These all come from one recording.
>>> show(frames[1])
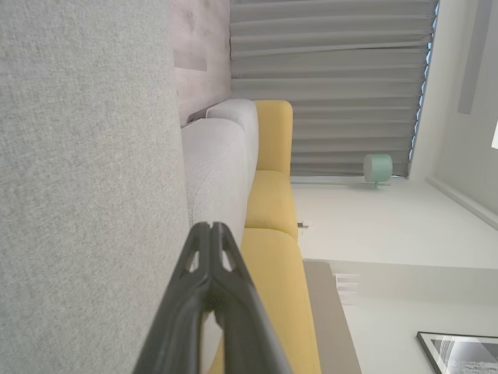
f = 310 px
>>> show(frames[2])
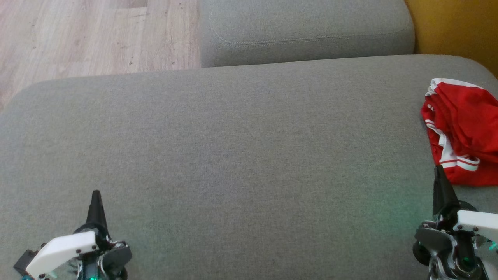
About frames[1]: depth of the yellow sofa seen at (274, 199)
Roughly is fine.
7 feet.
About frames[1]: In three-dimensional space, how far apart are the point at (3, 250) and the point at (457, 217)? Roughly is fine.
11 feet.
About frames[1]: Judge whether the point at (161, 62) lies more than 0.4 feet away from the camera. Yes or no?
Yes.
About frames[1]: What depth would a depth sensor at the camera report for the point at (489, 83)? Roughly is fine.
10 feet.
